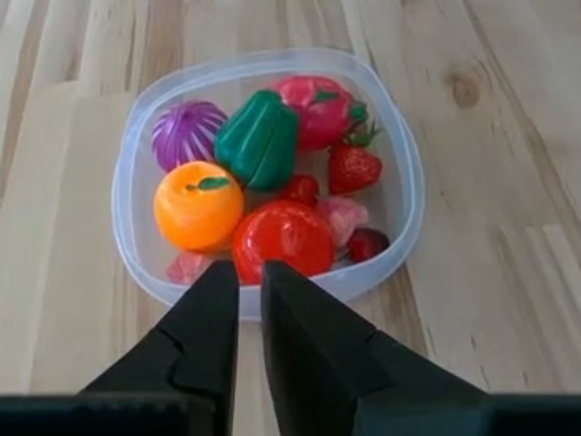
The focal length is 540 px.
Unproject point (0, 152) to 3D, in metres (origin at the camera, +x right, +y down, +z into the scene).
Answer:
(-0.226, -0.051, 0.390)

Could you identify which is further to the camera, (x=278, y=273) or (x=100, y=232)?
(x=100, y=232)

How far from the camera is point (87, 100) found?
41.2 centimetres

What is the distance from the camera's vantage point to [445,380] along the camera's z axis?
66 millimetres

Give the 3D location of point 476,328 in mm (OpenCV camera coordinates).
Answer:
(96, 58, 303)

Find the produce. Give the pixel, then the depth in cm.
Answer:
(262, 173), 30.3 cm

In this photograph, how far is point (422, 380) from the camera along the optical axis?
6.5 cm

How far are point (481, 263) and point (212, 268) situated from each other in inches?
9.93

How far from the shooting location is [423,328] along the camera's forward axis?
0.997ft

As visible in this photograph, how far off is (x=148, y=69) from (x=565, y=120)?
0.986ft

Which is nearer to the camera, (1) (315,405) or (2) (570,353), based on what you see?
(1) (315,405)

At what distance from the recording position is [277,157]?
0.31 meters

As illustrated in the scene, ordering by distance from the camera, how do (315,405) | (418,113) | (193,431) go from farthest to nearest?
(418,113) → (315,405) → (193,431)

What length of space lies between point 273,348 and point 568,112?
34.4 centimetres

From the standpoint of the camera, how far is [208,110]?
0.33 m

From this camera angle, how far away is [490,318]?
0.30 meters

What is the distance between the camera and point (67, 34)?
45.9 centimetres

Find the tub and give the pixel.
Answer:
(140, 138)

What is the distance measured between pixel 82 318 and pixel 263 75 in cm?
22.1
